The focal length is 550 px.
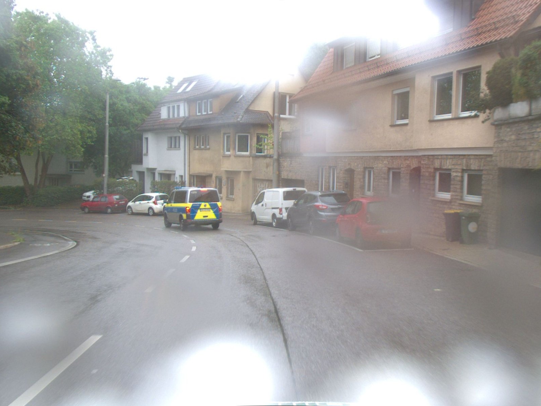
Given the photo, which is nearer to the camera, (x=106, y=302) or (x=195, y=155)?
(x=106, y=302)

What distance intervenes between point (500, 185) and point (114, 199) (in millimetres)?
32648

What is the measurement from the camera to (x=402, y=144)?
2141 cm

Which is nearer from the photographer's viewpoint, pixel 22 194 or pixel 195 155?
pixel 195 155

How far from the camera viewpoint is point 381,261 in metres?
13.1

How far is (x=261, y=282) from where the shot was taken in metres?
10.1

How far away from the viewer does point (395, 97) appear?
72.8ft

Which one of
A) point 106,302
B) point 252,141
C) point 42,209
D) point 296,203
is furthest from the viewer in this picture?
point 42,209

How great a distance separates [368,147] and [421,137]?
4957 mm

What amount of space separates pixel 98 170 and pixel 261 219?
31365mm

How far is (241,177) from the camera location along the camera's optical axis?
121ft

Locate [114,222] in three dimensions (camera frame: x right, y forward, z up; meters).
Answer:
(-9.63, 33.90, -1.13)

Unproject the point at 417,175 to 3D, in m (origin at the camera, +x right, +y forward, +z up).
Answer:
(5.75, 21.22, 1.04)

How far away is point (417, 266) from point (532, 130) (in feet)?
14.1

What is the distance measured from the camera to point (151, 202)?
127ft

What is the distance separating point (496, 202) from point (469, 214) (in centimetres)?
142

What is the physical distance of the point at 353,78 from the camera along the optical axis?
961 inches

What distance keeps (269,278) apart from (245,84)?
31.0m

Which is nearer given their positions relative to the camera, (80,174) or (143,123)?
(143,123)

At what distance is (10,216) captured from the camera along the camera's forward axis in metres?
40.8

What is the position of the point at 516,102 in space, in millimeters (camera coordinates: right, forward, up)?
(6146, 13512, 2385)

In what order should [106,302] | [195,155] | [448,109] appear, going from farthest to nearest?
[195,155]
[448,109]
[106,302]

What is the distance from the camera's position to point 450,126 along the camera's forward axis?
58.3 ft
